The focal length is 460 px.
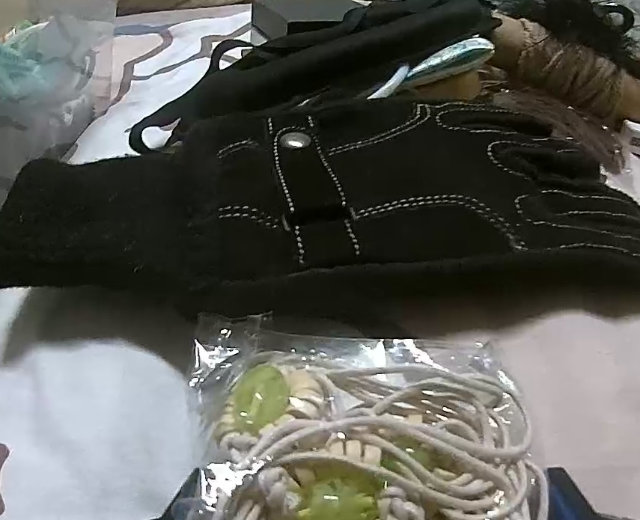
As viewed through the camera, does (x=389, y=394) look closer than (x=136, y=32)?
Yes

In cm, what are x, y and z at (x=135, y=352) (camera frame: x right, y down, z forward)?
(-6.1, 2.8, 14.0)

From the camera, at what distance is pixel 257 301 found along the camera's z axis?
0.13 metres

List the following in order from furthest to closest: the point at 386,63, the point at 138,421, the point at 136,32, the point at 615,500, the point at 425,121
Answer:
the point at 136,32 > the point at 386,63 > the point at 425,121 > the point at 138,421 > the point at 615,500

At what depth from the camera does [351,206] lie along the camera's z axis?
14.9cm

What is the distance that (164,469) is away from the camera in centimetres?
10.8

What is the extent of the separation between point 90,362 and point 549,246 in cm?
15.4

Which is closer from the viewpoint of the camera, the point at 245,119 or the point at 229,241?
the point at 229,241

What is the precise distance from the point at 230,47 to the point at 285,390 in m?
0.23

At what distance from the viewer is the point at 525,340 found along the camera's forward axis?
0.14 metres

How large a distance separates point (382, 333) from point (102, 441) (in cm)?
8.9

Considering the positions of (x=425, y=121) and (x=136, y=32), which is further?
(x=136, y=32)

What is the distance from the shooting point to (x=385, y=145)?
0.18 metres

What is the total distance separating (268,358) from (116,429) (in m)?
0.05

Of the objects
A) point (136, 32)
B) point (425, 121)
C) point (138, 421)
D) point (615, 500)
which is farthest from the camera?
point (136, 32)

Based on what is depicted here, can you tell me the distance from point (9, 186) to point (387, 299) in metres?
0.24

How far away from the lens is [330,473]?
0.276 ft

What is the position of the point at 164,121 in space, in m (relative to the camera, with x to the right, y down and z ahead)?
(-0.090, -0.083, 0.249)

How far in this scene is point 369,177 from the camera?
0.16m

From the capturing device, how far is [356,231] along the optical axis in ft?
0.46

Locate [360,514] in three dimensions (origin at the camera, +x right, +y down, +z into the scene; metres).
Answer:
(0.007, 0.049, 0.079)

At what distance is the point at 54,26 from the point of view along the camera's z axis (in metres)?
0.26

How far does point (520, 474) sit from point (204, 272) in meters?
0.10
